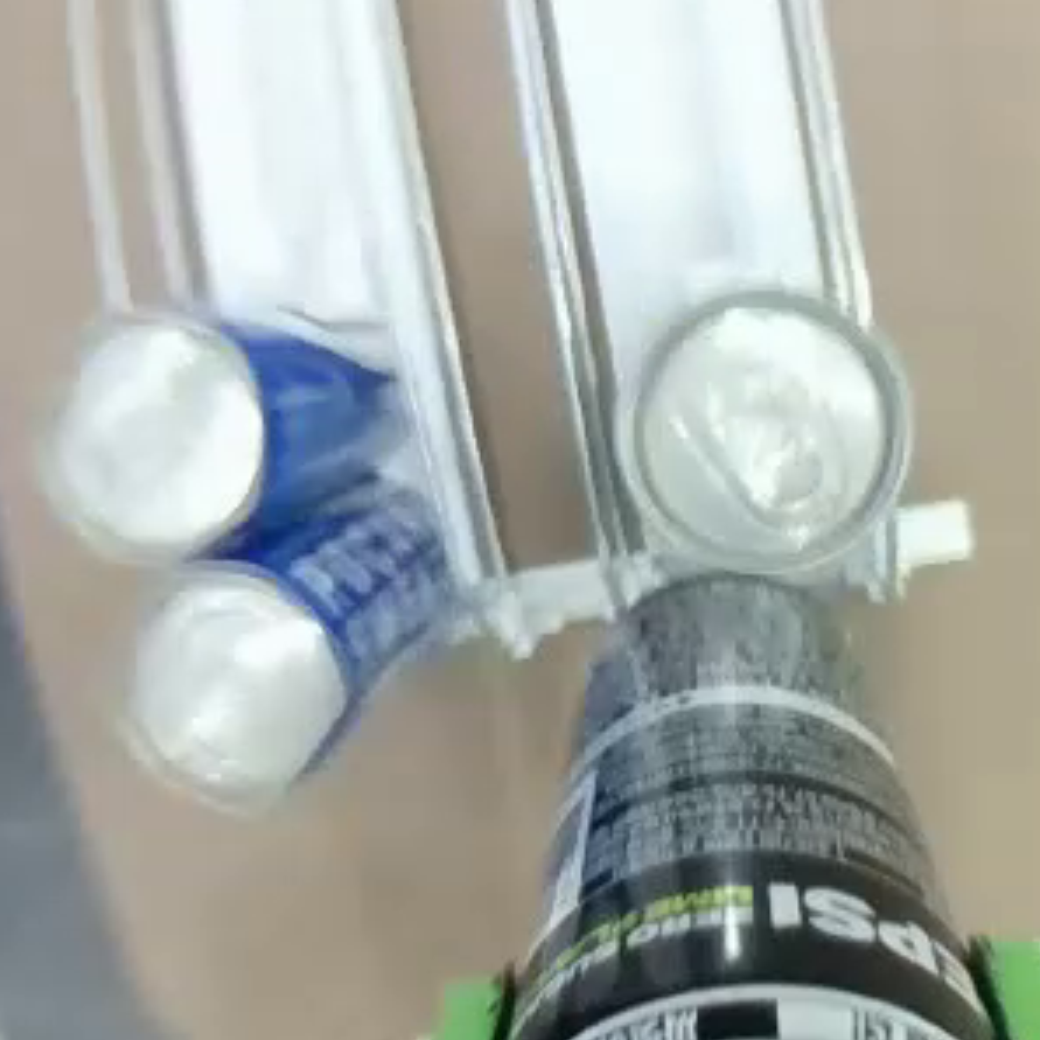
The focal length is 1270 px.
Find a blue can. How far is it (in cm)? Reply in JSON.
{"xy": [271, 639], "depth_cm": 25.2}
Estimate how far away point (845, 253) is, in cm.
36.3
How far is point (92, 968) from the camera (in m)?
1.416
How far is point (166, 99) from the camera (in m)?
0.349
